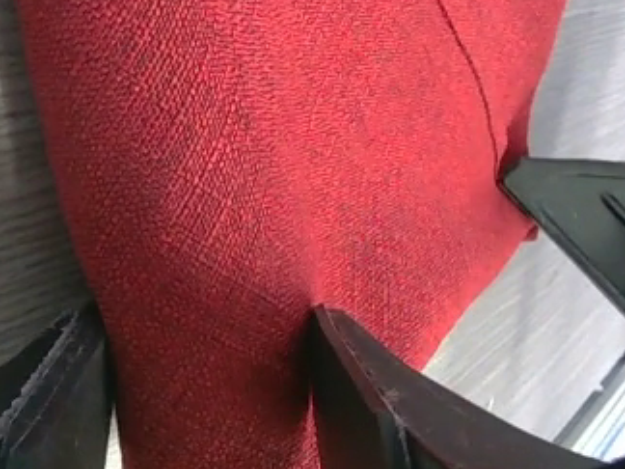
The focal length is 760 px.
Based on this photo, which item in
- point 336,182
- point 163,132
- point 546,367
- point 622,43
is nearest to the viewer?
point 163,132

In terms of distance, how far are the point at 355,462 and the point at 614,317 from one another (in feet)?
1.743

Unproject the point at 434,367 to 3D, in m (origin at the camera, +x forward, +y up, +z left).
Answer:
(0.314, -0.054, -0.049)

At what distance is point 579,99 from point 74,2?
0.310 m

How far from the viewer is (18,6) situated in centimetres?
11.4

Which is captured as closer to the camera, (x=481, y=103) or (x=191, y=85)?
(x=191, y=85)

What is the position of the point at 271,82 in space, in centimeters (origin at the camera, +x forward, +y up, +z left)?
(15.3, 3.1, 0.9)

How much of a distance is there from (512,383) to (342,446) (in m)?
0.316

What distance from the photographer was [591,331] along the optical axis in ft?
1.750

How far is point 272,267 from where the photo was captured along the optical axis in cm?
13.8

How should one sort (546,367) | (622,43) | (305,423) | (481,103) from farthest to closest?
(546,367)
(622,43)
(481,103)
(305,423)

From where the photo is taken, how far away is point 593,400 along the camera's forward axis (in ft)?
1.961

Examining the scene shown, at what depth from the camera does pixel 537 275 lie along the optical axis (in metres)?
0.394

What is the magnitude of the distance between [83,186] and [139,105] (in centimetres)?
1.7

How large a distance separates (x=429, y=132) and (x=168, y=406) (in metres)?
0.134

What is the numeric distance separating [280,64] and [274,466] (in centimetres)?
8.5

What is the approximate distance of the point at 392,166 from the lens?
21.9 centimetres

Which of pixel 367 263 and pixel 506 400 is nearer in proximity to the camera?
pixel 367 263

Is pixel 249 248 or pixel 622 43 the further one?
pixel 622 43

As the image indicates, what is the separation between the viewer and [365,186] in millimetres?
208

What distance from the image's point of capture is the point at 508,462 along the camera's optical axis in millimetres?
75

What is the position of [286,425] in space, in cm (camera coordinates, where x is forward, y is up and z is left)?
(14.5, -3.6, 0.5)

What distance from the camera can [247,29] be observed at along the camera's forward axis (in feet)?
0.459
